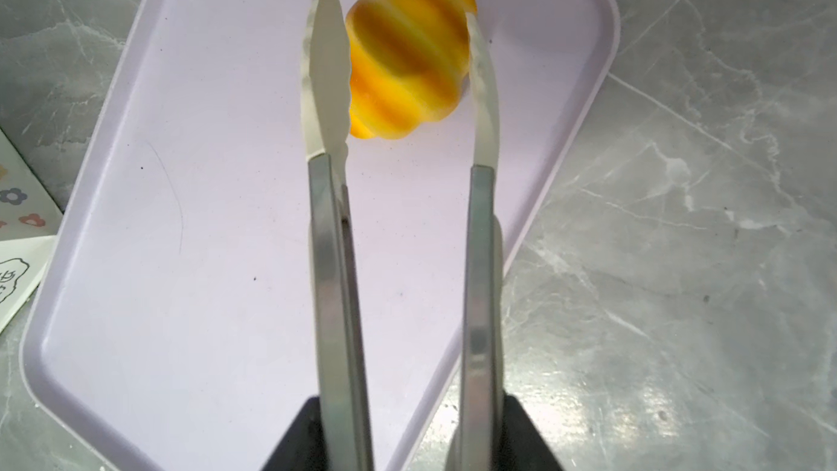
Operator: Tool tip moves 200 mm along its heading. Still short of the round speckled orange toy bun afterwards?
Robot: no
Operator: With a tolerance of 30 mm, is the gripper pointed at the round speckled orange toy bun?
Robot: no
